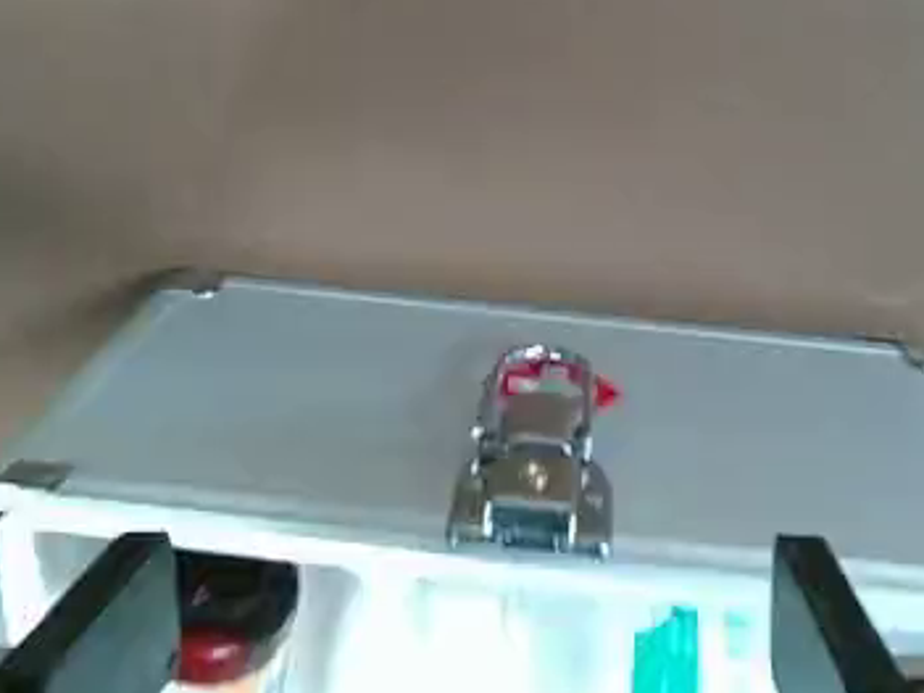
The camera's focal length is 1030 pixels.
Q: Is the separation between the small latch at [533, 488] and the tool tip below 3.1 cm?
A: no
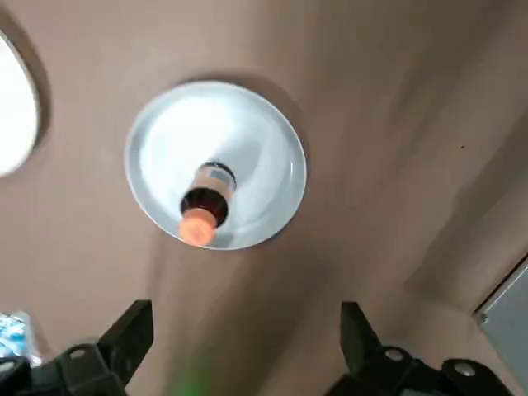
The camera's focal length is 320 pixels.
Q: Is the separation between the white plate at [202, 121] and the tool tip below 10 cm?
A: no
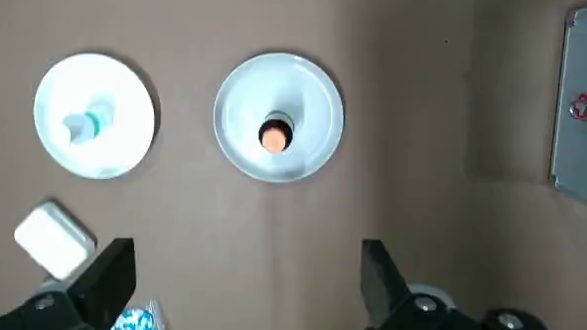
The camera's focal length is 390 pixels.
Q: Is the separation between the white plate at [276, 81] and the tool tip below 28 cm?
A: no
